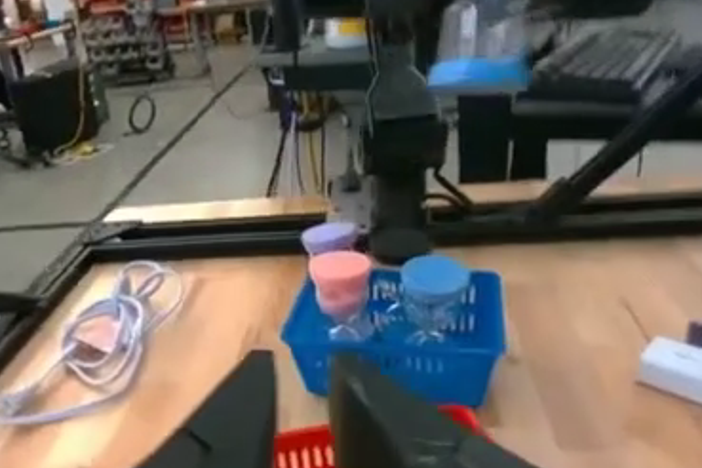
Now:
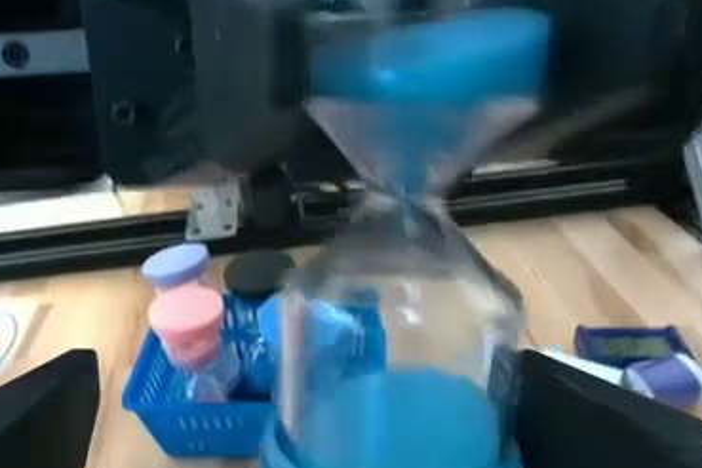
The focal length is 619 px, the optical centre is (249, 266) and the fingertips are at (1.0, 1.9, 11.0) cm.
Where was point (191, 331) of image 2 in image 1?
[340, 282]
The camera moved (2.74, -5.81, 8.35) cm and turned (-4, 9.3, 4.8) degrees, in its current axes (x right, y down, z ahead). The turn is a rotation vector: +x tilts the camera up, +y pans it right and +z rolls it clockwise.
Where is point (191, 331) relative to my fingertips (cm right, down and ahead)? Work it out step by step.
Same point in image 1: (340, 282)
Lens distortion: small
With the camera's turn undone = (340, 282) rotated by (4, -9.3, -4.8) degrees = (238, 235)
Shift in y = 235 − 331 = -96 px
Pixels from centre = 235 − 266 = -31 px
Depth = (focal length × move down − pixels from centre × move ahead) ÷ shift = (619 × (-5.81) − (-31) × 8.35) ÷ (-96) = (-3596.39 − (-258.85)) ÷ (-96) = -3337.54 ÷ (-96) = 34.8 cm
Right of the camera = (x − centre x) × depth ÷ focal length = (191 − 249) × 34.8 ÷ 619 = -3.3 cm
Down from the camera = (y − centre y) × depth ÷ focal length = (331 − 266) × 34.8 ÷ 619 = 3.7 cm
From the fingertips = (right, down, depth) − fingertips = (-3.3, 3.7, 34.8) − (1.0, 1.9, 11.0) = (-4.3, 1.8, 23.8) cm
Between the fingers? no
